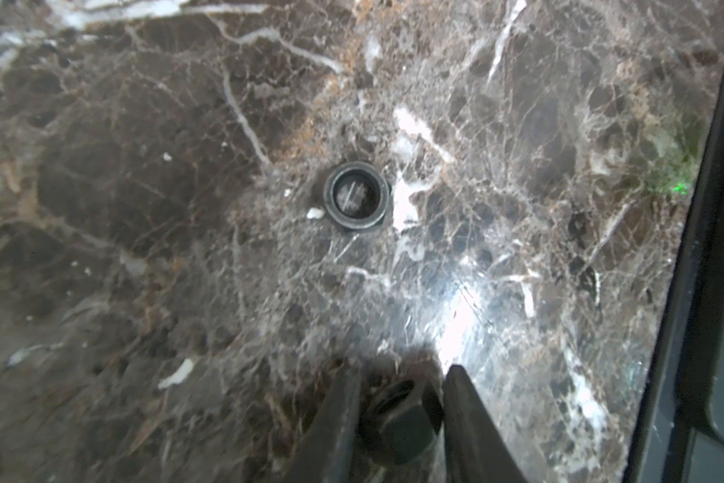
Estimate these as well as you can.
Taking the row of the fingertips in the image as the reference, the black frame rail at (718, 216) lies above it.
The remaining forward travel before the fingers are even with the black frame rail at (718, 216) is 55 millimeters.
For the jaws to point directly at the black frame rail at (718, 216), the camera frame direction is up.
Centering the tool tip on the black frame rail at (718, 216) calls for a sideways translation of 134 millimeters right.
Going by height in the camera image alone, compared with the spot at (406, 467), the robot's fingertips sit higher.
